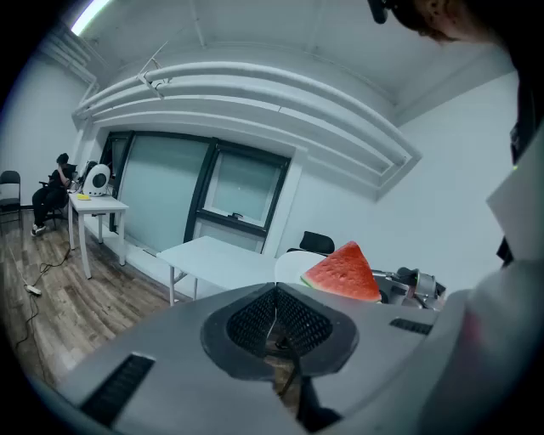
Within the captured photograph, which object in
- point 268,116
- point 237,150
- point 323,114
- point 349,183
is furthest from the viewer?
point 237,150

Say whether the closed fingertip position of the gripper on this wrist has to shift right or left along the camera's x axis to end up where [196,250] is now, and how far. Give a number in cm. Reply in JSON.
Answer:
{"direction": "left", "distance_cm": 54.3}

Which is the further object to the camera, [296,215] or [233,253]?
[296,215]

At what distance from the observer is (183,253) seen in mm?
690

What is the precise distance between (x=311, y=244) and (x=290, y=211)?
1.140 feet

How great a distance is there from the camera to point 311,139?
3.608ft

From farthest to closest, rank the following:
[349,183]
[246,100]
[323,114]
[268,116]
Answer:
[349,183], [268,116], [246,100], [323,114]

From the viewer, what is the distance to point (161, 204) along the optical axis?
1.363 m

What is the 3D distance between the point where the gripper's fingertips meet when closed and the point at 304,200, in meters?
1.083

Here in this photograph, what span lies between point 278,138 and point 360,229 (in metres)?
1.216

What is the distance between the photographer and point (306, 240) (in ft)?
3.579

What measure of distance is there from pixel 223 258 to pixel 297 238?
0.658 metres

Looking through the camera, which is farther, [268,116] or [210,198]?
[210,198]

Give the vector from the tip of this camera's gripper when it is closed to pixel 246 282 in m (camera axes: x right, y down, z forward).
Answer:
(-0.156, 0.289, 0.525)

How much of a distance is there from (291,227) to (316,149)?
0.777 meters

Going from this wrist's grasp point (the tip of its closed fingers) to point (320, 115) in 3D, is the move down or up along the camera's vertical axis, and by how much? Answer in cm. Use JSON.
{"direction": "up", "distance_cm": 87.4}

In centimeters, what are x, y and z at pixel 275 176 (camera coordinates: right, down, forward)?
(2.2, -47.7, 140.5)

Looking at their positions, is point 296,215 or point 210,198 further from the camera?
point 210,198

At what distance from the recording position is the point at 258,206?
4.696 ft

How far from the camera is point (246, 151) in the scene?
1.295 m

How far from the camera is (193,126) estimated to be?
104.9 centimetres

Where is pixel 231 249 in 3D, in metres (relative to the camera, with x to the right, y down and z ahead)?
(-0.351, 0.258, 1.021)

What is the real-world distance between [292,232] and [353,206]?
0.669 m

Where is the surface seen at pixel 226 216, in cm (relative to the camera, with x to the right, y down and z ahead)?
(-53.8, -2.5, 140.6)

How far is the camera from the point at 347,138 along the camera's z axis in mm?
966

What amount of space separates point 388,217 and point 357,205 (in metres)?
0.347

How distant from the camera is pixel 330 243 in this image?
43.27 inches
